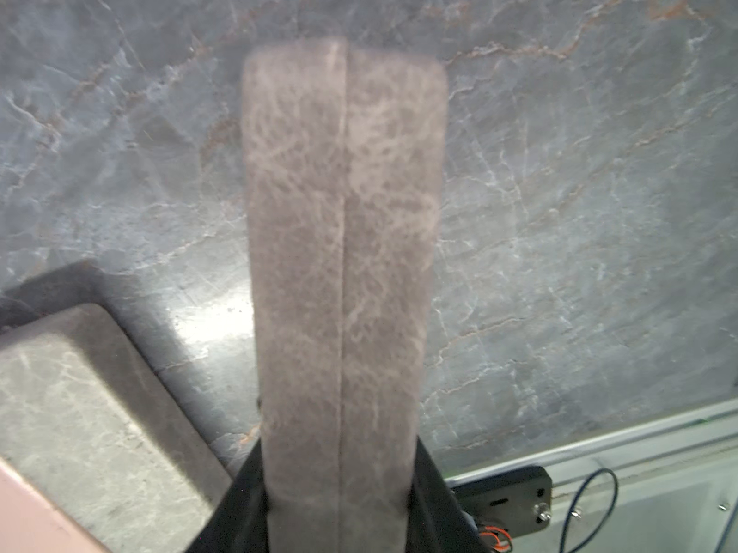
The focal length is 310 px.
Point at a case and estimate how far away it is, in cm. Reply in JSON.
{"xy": [344, 240], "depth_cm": 5.3}
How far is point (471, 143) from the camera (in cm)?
15.0
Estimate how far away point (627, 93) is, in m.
0.15
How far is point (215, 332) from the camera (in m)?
0.17
